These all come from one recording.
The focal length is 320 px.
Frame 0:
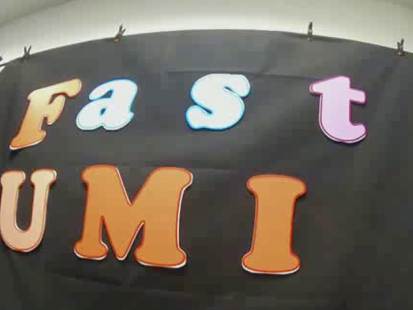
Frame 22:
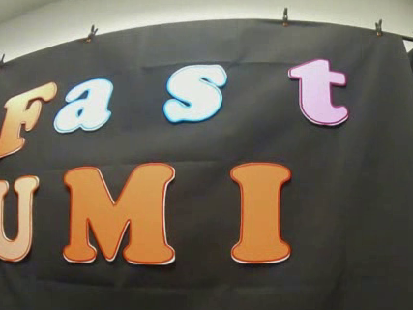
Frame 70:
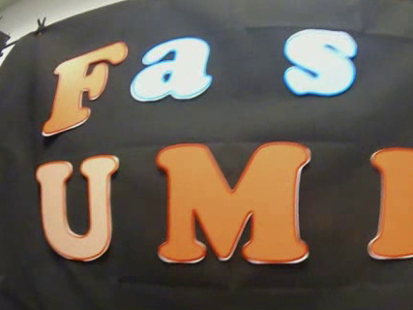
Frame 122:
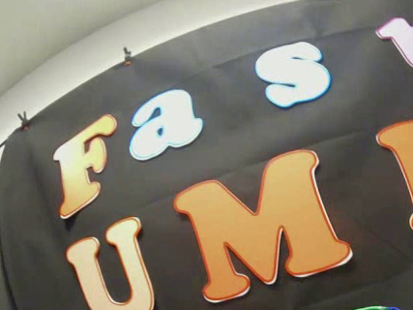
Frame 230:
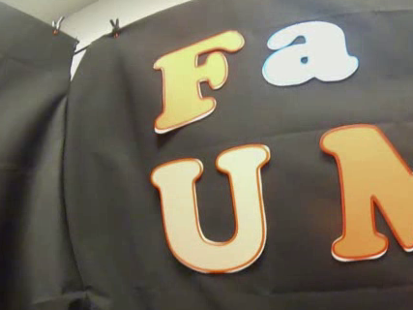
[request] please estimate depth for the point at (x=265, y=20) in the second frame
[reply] Approximately 1.3 metres.
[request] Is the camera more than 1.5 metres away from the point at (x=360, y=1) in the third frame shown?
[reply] No.
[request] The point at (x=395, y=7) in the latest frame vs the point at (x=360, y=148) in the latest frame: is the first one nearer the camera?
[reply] No.
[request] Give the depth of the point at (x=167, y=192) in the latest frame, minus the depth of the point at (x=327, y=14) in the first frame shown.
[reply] -1.0 metres.
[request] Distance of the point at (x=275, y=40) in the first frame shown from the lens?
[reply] Approximately 1.4 metres.
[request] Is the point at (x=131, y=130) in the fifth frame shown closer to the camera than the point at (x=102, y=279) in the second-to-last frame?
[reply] No.
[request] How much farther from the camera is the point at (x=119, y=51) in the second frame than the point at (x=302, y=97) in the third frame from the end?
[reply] 0.4 metres.
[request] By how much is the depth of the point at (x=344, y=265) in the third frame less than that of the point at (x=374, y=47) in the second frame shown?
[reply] 0.5 metres.
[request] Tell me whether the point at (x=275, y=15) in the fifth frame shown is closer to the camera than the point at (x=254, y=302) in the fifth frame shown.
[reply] No.
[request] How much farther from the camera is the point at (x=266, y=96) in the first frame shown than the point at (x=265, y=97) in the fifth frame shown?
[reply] 0.4 metres.
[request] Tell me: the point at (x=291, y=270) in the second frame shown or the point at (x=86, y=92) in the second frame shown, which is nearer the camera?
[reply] The point at (x=291, y=270) in the second frame shown.
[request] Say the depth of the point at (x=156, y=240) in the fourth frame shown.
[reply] Approximately 0.8 metres.
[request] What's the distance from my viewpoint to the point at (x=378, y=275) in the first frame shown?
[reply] Approximately 0.9 metres.
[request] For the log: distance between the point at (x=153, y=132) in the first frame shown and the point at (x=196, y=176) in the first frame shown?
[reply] Approximately 0.3 metres.
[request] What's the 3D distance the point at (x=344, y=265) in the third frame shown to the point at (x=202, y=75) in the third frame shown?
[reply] Approximately 0.8 metres.
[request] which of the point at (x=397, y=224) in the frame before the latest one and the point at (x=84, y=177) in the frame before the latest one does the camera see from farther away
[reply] The point at (x=84, y=177) in the frame before the latest one.
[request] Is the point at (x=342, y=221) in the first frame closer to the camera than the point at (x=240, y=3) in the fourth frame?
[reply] Yes.
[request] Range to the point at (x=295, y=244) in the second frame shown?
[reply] Approximately 1.0 metres.
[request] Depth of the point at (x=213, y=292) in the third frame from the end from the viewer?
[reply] Approximately 0.8 metres.
